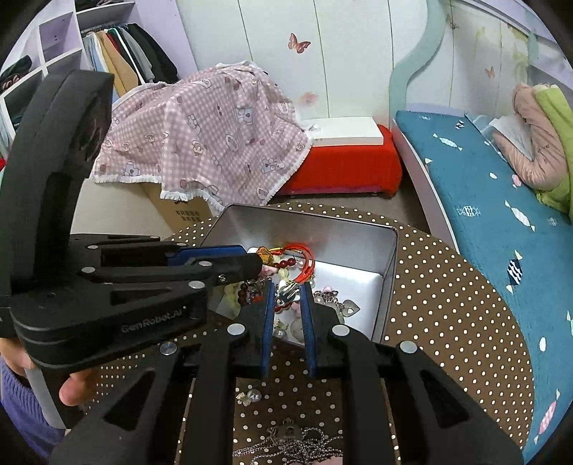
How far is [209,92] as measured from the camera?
649 mm

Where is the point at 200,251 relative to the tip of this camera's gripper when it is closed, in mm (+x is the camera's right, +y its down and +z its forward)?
(-57, -25, 8)

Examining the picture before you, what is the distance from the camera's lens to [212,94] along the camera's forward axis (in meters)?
0.666

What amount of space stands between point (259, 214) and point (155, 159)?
2.493ft

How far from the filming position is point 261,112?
899mm

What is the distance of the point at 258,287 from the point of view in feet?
0.631

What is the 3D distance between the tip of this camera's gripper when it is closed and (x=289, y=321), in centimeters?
5.6

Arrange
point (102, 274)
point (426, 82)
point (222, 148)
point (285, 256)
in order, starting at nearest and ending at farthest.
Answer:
point (102, 274) < point (285, 256) < point (222, 148) < point (426, 82)

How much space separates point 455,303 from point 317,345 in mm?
165

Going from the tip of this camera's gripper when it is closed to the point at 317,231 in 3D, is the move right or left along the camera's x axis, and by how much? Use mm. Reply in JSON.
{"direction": "right", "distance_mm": 24}

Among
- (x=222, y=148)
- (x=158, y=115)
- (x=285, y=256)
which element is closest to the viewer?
(x=285, y=256)

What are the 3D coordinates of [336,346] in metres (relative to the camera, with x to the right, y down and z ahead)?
(0.018, 0.041, 0.072)

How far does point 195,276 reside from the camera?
0.306ft

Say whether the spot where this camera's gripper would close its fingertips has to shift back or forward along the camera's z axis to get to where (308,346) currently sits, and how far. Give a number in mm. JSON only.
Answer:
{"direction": "back", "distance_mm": 55}

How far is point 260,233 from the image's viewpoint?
20.5 cm

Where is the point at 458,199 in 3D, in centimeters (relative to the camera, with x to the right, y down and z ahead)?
(57.3, -11.2, 56.4)

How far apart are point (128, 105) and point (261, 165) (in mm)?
734

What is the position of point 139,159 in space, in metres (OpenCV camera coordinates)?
(-0.585, -0.297, 0.709)

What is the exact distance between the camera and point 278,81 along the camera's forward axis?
3.463 feet

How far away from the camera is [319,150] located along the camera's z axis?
1.027 m

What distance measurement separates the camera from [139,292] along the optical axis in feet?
0.206

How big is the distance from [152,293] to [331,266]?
6.48 inches

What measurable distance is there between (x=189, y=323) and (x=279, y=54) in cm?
132.9

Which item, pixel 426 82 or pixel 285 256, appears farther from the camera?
pixel 426 82

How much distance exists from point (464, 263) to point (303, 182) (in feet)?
3.445

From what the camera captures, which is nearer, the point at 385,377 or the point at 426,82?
the point at 385,377

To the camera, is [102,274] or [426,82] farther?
[426,82]
